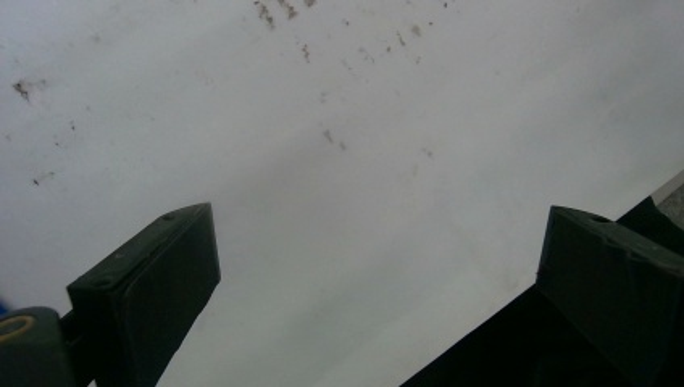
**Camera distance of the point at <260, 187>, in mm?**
About 191 millimetres.

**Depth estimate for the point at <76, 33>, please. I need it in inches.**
Close to 6.3 inches.

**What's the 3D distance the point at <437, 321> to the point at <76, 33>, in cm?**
Around 25.5 centimetres, point to point.

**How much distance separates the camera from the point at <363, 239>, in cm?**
It's about 20.9 centimetres away.

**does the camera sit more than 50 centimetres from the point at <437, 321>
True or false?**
False

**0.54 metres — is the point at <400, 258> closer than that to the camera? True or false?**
True

